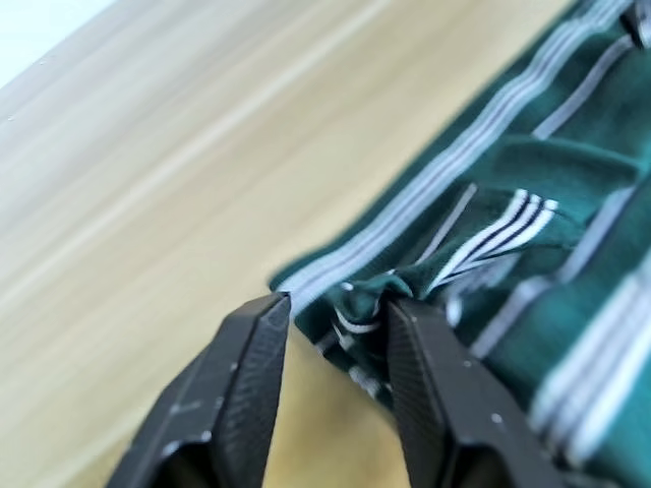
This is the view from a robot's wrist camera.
viewer distance to the surface at (463, 191) ... 104 mm
d(the surface at (417, 337), the surface at (219, 234)) ... 107 mm
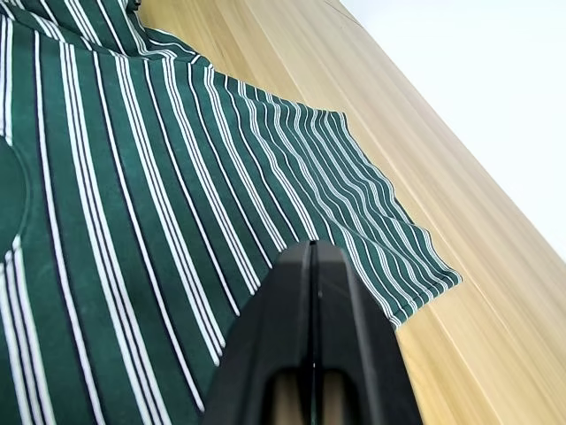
viewer distance to the surface at (447, 311) ... 294 mm
d(the surface at (90, 361), the surface at (149, 251)) ... 59 mm
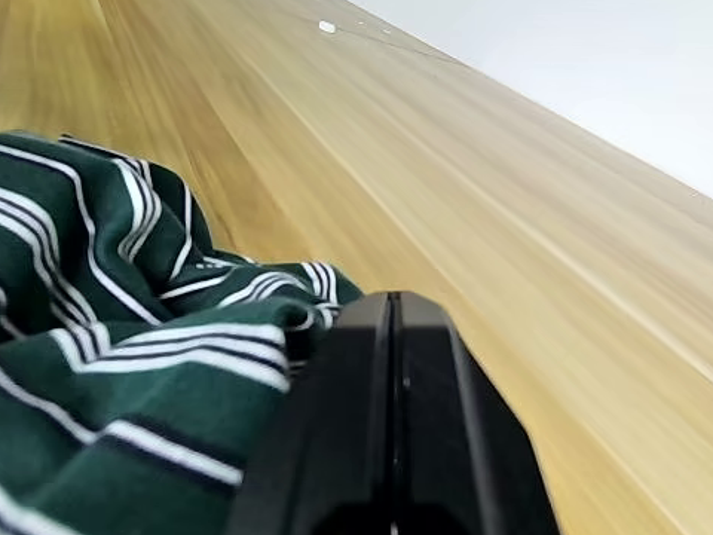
viewer distance to the surface at (119, 133) ... 265 mm
d(the surface at (285, 229), the surface at (119, 133)) ... 119 mm
